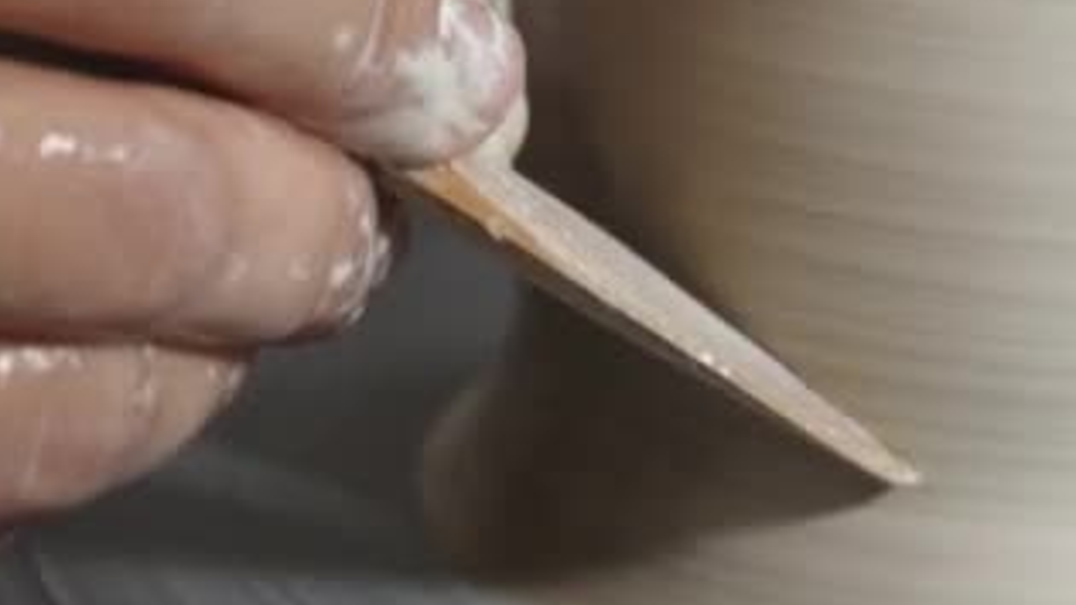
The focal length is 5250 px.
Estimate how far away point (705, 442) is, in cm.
46.0
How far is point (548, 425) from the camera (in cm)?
47.9
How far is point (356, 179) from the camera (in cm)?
42.5
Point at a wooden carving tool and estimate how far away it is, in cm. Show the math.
Pixel: (640, 302)
Edge pixels: (415, 172), (913, 480)
Size in the image = √((913 - 415)² + (480 - 172)²) = 586 px
Physical size ≈ 4.8 cm
Distance = focal length · physical size / size in the image = 5250 · 4.8 / 586 = 43.0 cm
